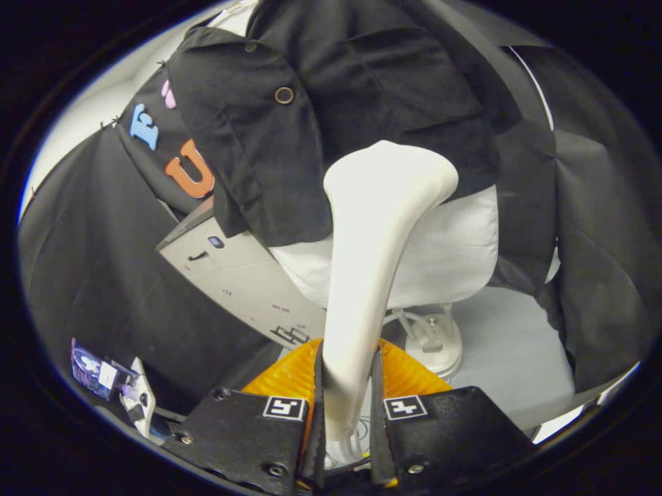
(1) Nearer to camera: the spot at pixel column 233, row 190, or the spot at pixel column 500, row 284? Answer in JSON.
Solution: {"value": "spot at pixel column 233, row 190"}
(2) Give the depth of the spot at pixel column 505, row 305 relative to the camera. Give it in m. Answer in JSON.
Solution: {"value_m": 0.764}
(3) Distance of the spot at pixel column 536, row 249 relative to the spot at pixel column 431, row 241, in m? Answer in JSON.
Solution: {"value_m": 0.791}
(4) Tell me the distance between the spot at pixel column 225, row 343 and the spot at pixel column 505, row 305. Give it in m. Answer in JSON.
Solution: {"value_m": 1.659}
